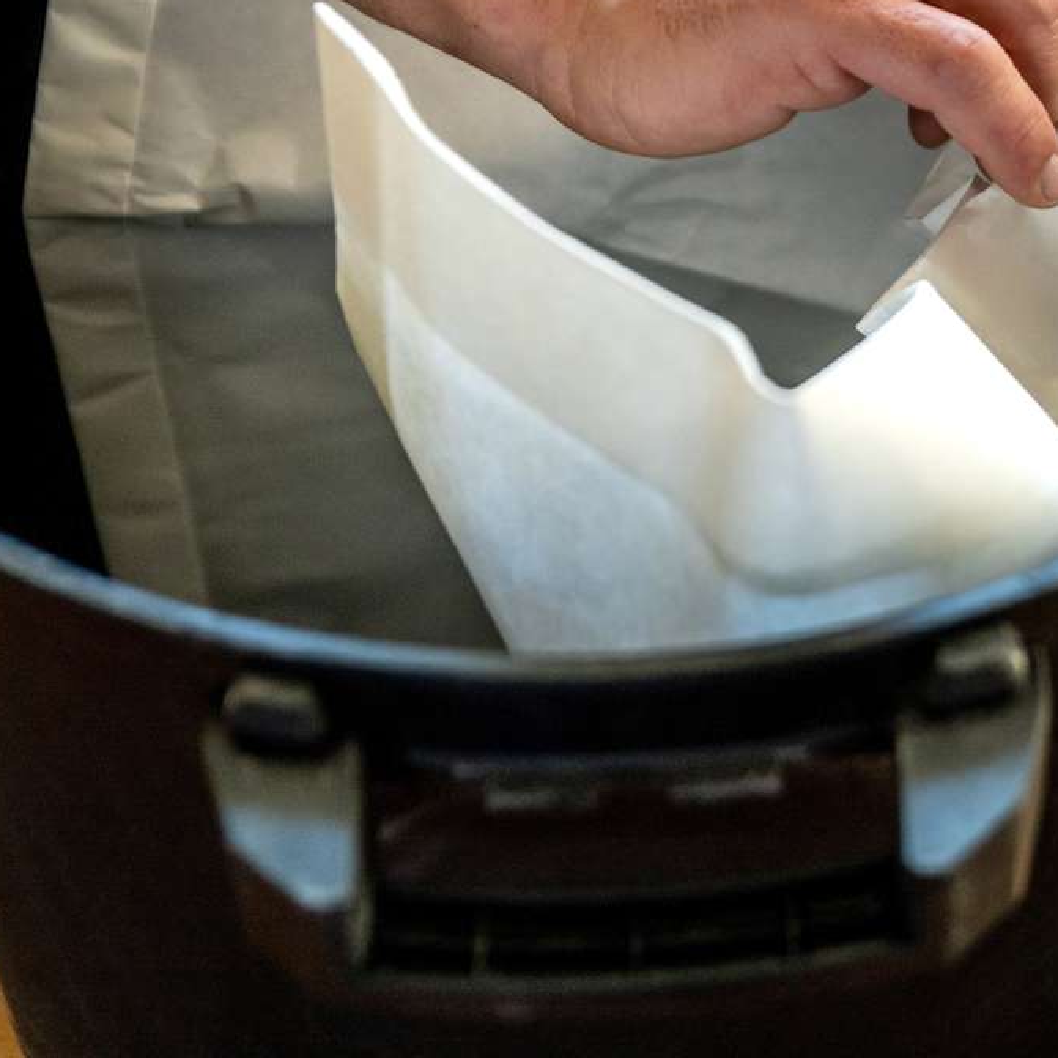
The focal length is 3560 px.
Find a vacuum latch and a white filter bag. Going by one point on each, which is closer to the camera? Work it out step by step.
Vacuum latch: pixel (635, 846), depth ~ 69.4 cm
White filter bag: pixel (564, 233), depth ~ 89.2 cm
Comparison: 69.4 < 89.2
Closer to the camera: vacuum latch
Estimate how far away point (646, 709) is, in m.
0.680
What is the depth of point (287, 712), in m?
0.674
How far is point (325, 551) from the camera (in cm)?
93.7
